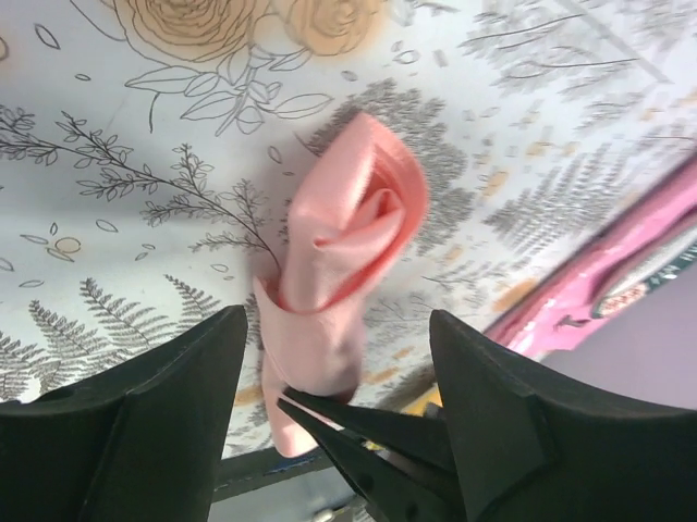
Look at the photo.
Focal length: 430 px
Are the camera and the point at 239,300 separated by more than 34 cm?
No.

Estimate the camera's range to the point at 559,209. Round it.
30 cm.

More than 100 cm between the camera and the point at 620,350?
No.

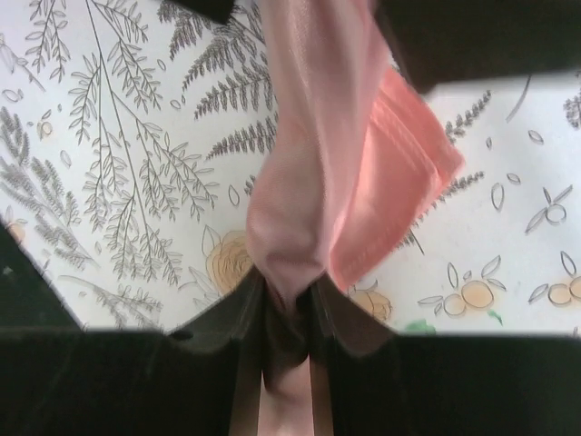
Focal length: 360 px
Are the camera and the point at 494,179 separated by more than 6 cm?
Yes.

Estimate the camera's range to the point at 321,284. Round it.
11 cm.

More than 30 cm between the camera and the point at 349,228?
No.

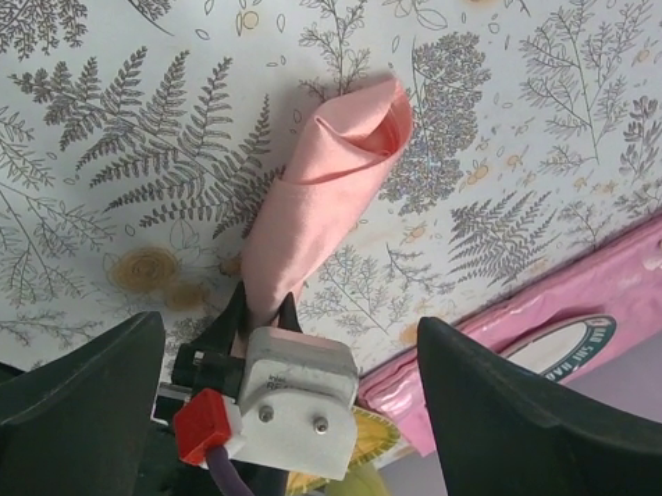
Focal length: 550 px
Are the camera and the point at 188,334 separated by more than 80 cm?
No.

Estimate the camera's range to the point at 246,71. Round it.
25 cm.

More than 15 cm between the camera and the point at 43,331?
Yes.

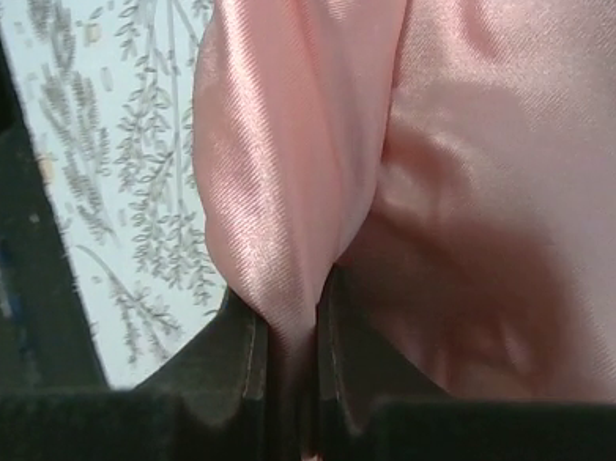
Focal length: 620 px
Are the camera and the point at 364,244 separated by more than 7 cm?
Yes.

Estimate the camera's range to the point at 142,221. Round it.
21 cm.

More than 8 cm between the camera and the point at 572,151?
Yes.

